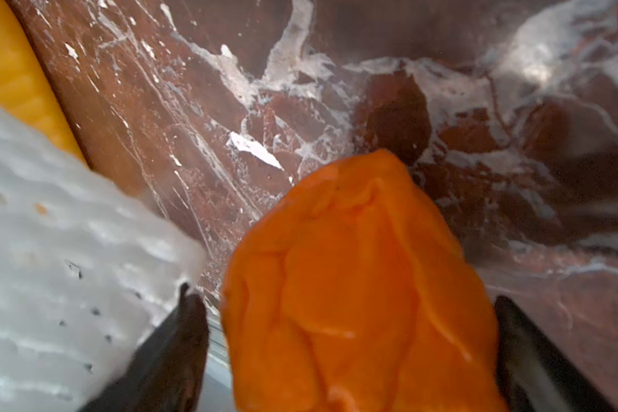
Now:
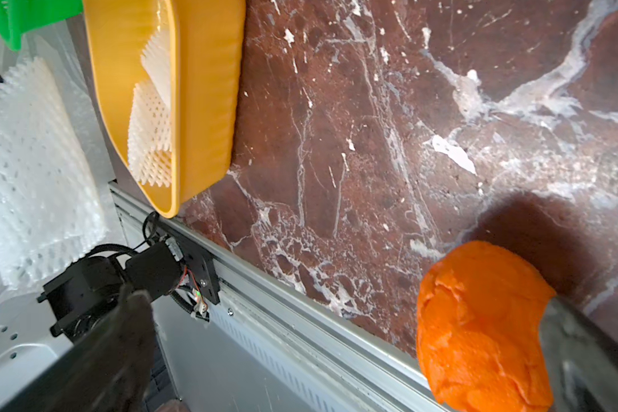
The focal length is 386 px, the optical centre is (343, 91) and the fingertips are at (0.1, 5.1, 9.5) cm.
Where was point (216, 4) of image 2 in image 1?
out of view
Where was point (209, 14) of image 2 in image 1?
out of view
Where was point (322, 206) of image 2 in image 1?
[189, 230]
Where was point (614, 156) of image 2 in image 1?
[386, 117]
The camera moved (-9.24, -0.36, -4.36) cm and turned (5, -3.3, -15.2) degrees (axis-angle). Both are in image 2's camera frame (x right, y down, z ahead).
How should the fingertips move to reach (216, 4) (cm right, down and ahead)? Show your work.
In image 1: out of view, so can't triangulate
Depth by eye ≈ 26.2 cm
Right of the camera ≈ -8.6 cm
Down from the camera ≈ -5.5 cm
From the fingertips = (right, down, depth) − fingertips = (-8.6, -5.5, 26.2) − (0.1, 5.1, 9.5) = (-8.7, -10.6, 16.7) cm
Would closing now pinch that exact spot? no
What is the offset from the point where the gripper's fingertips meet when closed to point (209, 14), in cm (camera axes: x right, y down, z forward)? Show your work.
In image 1: out of view, so can't triangulate
Depth by eye ≈ 25.9 cm
Right of the camera ≈ -9.0 cm
Down from the camera ≈ -4.8 cm
From the fingertips = (right, down, depth) − fingertips = (-9.0, -4.8, 25.9) − (0.1, 5.1, 9.5) = (-9.1, -9.9, 16.4) cm
Would closing now pinch that exact spot? no
